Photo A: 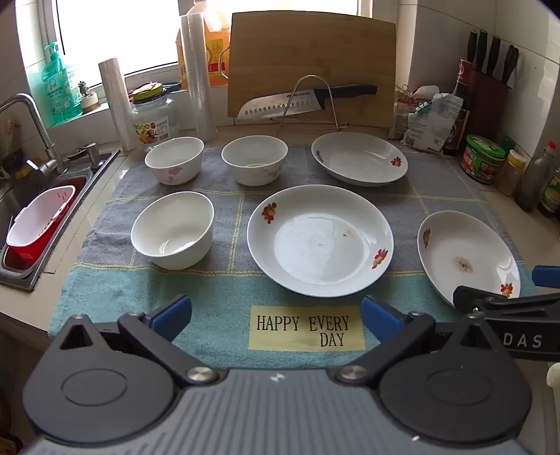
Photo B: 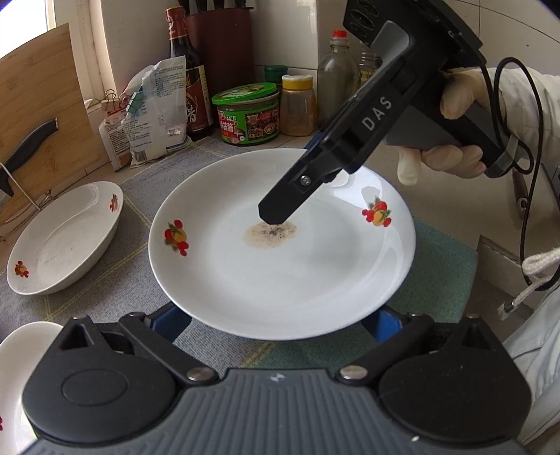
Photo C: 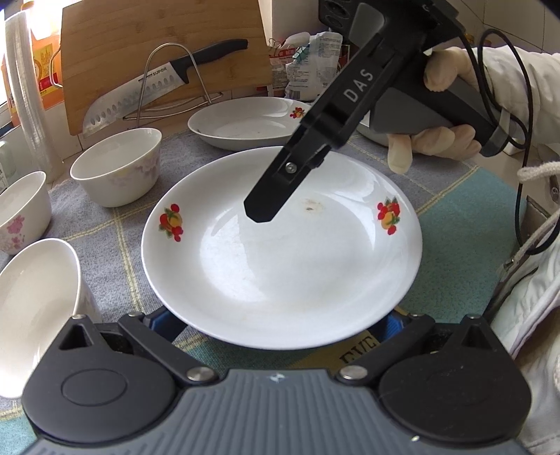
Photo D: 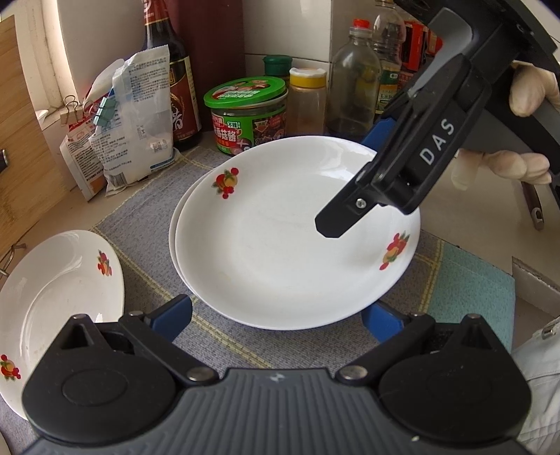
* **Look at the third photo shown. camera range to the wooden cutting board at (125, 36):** 0.264 meters
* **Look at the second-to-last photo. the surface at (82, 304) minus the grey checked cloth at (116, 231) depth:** -0.110 meters
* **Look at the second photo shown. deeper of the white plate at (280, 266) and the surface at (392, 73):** the white plate at (280, 266)
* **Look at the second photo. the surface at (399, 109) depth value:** 0.104 meters
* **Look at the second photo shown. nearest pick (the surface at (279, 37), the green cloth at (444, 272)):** the green cloth at (444, 272)
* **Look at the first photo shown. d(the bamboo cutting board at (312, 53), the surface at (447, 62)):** 0.359 meters
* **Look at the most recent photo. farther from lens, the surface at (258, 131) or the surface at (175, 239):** the surface at (258, 131)
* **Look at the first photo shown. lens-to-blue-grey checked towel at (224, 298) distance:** 0.286 meters
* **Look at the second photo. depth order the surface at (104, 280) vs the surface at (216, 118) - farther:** the surface at (216, 118)
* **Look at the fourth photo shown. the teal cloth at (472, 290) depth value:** 0.182 meters
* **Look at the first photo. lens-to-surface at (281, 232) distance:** 0.344 meters
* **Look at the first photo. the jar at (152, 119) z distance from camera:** 0.477 meters
